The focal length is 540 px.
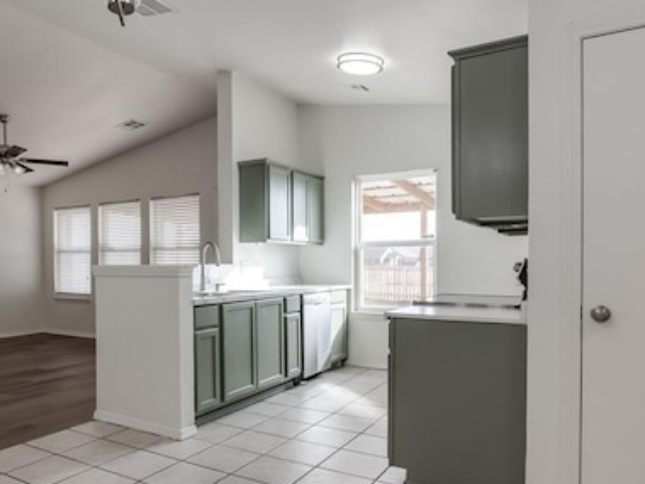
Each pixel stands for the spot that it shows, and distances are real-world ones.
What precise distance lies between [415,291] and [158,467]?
3.47m

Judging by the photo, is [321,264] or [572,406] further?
[321,264]

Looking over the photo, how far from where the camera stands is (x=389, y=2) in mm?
3435

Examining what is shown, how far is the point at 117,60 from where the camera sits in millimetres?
5005

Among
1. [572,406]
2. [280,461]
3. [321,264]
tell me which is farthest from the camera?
[321,264]

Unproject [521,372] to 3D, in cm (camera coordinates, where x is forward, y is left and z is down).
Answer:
(251, -87, 59)

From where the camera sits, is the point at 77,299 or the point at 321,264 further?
the point at 77,299

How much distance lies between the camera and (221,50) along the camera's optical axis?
15.3 feet

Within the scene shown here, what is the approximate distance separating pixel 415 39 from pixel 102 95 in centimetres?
345

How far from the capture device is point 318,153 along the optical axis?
20.2 feet

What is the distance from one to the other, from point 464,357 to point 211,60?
3.61 m

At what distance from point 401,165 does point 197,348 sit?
3.05 metres

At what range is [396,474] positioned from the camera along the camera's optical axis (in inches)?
115

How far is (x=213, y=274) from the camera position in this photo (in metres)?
4.90

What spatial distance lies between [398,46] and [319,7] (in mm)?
757

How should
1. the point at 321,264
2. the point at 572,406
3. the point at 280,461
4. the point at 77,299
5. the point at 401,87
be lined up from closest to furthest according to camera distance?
the point at 572,406
the point at 280,461
the point at 401,87
the point at 321,264
the point at 77,299

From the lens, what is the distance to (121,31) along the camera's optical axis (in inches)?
173

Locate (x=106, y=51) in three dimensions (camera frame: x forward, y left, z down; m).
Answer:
(4.81, 1.96, -1.71)

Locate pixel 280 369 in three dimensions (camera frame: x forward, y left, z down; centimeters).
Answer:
(462, 37, 110)

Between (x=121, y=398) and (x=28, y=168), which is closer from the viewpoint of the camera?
(x=121, y=398)

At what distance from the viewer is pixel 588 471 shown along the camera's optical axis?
2351 millimetres

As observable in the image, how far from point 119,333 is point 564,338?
273cm

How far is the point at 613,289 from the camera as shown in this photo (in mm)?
2355
